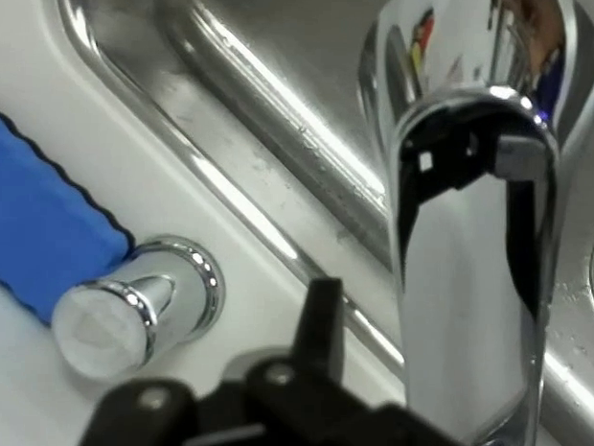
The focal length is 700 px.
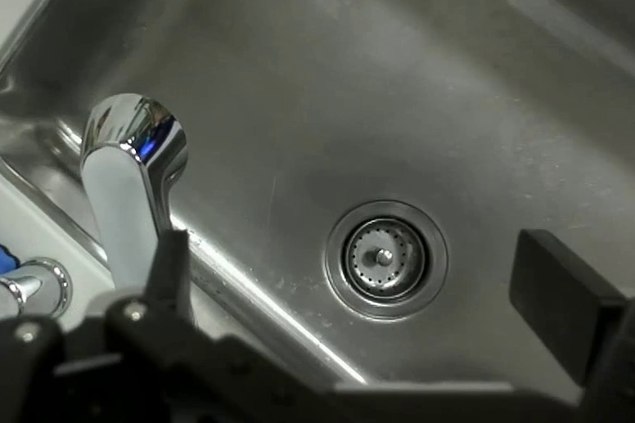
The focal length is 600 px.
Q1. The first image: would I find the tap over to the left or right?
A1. right

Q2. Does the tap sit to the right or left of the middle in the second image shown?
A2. left

